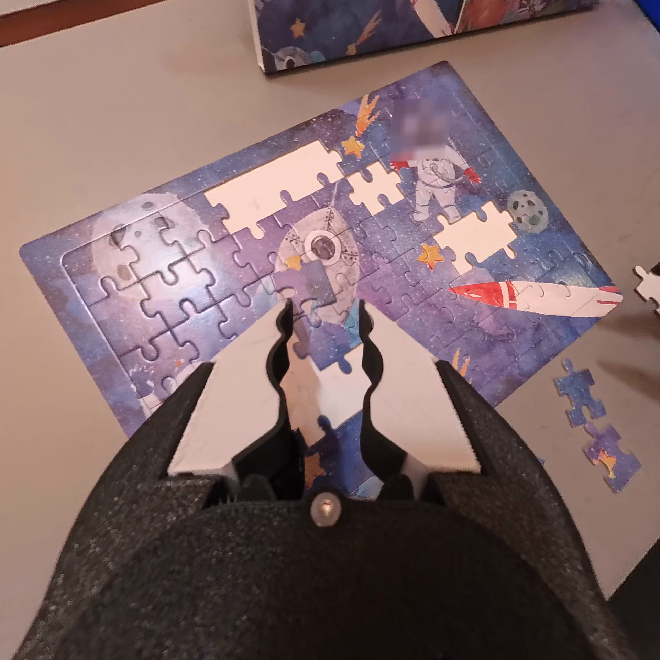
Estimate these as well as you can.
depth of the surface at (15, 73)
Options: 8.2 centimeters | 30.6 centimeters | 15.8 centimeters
15.8 centimeters
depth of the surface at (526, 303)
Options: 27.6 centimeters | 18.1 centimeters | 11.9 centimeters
18.1 centimeters
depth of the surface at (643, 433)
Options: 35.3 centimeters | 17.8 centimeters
17.8 centimeters
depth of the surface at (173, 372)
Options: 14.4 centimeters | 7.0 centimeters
14.4 centimeters
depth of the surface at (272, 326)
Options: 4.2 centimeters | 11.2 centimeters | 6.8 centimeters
11.2 centimeters
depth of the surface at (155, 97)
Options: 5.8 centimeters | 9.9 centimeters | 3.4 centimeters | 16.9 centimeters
16.9 centimeters
